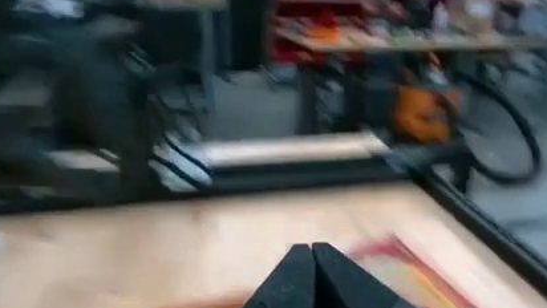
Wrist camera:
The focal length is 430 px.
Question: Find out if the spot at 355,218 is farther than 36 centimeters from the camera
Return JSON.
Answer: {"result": true}

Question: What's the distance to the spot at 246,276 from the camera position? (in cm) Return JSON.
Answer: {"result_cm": 38.5}

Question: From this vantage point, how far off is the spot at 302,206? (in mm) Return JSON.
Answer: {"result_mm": 508}

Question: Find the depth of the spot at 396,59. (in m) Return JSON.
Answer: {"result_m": 3.064}

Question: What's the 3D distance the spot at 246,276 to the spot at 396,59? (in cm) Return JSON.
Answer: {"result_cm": 292.1}

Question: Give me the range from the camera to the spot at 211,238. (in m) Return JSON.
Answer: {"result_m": 0.441}

